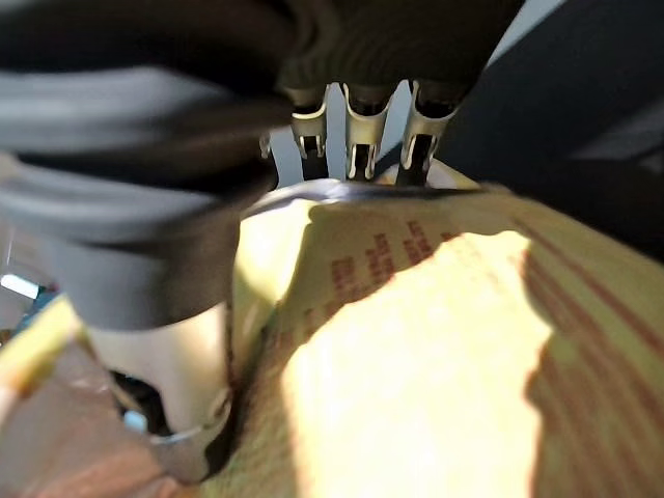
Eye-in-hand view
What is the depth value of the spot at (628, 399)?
6.7 cm

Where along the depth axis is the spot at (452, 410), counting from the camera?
7.5 cm

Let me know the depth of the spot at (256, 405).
8.7 cm

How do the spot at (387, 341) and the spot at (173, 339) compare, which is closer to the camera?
the spot at (173, 339)

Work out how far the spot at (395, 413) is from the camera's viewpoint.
7.5 cm

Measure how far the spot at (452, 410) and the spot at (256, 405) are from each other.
4.9 cm

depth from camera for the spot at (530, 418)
6.9 cm

